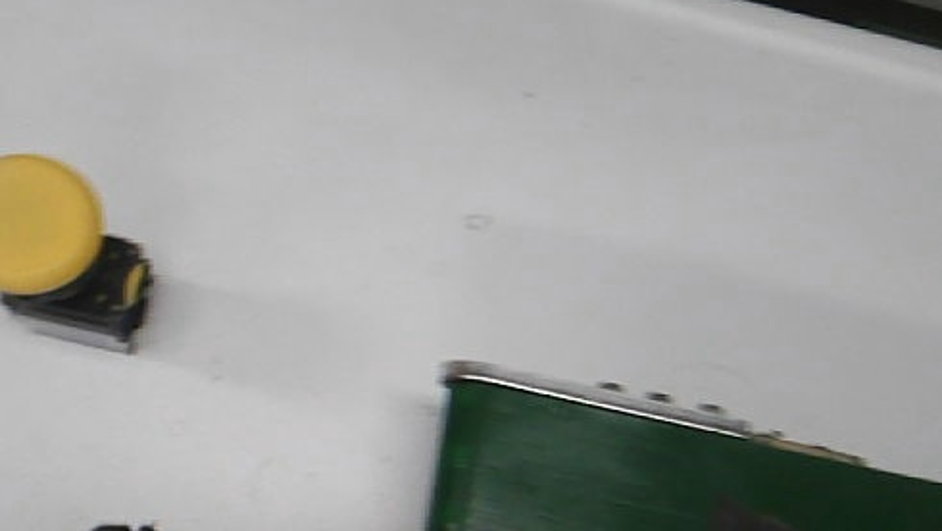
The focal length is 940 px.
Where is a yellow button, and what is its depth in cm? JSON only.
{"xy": [27, 226], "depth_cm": 24.3}
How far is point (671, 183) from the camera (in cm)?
34.6
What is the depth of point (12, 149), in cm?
32.5
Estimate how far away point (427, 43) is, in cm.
35.1
